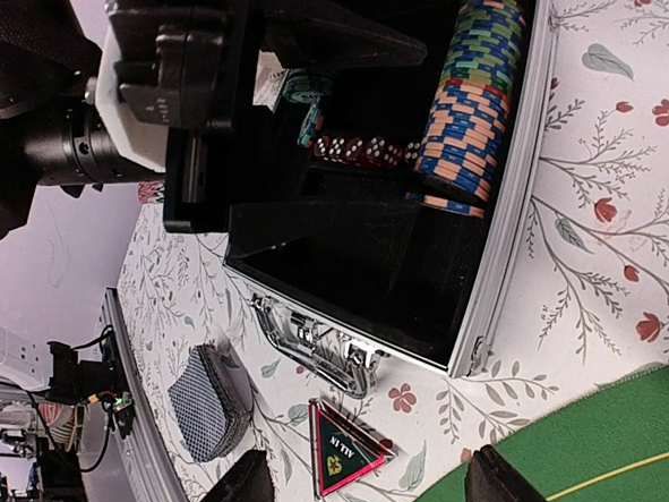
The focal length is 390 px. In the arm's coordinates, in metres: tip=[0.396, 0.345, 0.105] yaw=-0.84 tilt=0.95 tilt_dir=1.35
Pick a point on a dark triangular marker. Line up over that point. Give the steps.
Dark triangular marker: pixel (345, 453)
Where the gripper would land: (497, 422)
Offset right in the picture ~ -0.092 m
Offset up in the picture ~ -0.021 m
Picture right, in the arm's axes = (cos(yaw), sin(yaw)) = (cos(-0.84), sin(-0.84)) = (0.667, -0.745)
Picture up, in the arm's axes = (-sin(yaw), cos(yaw)) = (0.745, 0.667)
Move = offset right * picture right + offset up * picture up = -0.092 * (0.667, -0.745) + (-0.021) * (0.745, 0.667) = (-0.077, 0.055) m
Target = tip + move = (0.396, 0.345) + (-0.077, 0.055) = (0.319, 0.400) m
Length of the move = sqrt((-0.077)**2 + 0.055**2) = 0.095 m
Lined up to begin with (within 0.02 m)? 0.095 >= 0.02, so no
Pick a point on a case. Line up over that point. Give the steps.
Case: pixel (388, 286)
Where the gripper would land: (497, 422)
Offset right in the picture ~ -0.053 m
Offset up in the picture ~ 0.074 m
Picture right, in the arm's axes = (cos(yaw), sin(yaw)) = (cos(-0.84), sin(-0.84)) = (0.667, -0.745)
Picture up, in the arm's axes = (-sin(yaw), cos(yaw)) = (0.745, 0.667)
Move = offset right * picture right + offset up * picture up = -0.053 * (0.667, -0.745) + 0.074 * (0.745, 0.667) = (0.020, 0.089) m
Target = tip + move = (0.396, 0.345) + (0.020, 0.089) = (0.416, 0.434) m
Length of the move = sqrt(0.020**2 + 0.089**2) = 0.091 m
Lined up to begin with (within 0.02 m)? 0.091 >= 0.02, so no
